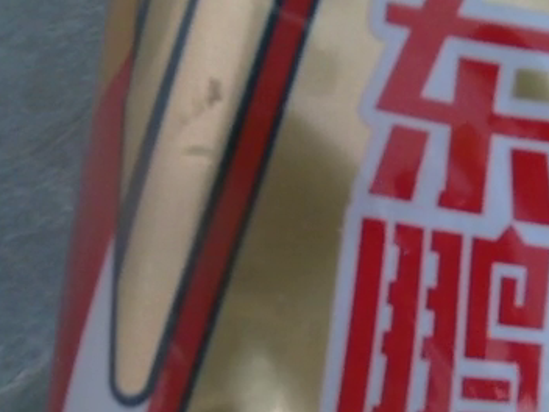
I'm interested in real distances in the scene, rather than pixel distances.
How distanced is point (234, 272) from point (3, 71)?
71mm

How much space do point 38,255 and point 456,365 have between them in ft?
0.246

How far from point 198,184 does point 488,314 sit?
0.093 ft

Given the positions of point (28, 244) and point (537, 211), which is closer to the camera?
point (537, 211)

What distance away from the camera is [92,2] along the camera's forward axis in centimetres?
10.8

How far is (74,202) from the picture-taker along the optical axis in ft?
0.342

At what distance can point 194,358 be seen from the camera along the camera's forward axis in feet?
0.178

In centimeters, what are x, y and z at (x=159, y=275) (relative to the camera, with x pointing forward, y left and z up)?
(5.6, 1.0, -0.6)

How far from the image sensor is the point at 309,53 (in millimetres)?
57

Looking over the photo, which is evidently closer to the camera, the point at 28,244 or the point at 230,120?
the point at 230,120

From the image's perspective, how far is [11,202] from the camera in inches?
4.10

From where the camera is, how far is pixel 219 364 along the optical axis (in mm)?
54

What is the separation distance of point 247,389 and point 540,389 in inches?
1.02

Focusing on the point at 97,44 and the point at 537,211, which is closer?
the point at 537,211

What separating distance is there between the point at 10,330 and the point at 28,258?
1.2 centimetres

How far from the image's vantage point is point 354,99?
56 mm

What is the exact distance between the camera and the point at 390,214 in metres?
0.054

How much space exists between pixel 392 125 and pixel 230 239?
18 millimetres

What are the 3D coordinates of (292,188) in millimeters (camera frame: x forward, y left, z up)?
(56, -2, 2)

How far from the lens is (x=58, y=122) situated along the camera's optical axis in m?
0.106

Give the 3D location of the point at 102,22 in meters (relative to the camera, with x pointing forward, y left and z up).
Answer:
(0.108, 0.028, 0.030)
